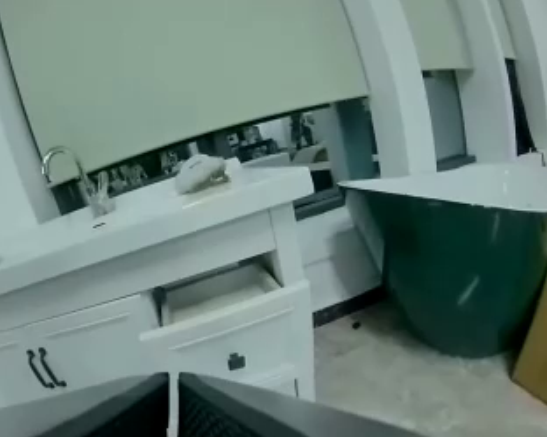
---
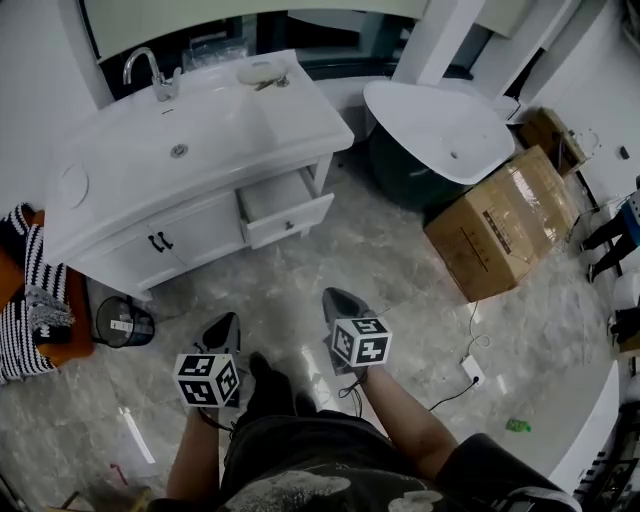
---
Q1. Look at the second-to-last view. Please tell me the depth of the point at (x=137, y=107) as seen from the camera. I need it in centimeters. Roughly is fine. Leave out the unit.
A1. 98

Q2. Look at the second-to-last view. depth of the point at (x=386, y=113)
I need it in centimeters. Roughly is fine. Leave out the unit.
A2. 134

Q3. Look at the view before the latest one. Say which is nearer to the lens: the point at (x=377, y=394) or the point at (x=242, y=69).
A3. point at (x=377, y=394)

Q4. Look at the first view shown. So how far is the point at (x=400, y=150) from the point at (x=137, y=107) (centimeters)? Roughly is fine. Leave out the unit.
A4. 124

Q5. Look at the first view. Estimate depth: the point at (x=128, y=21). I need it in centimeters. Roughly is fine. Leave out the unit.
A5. 89

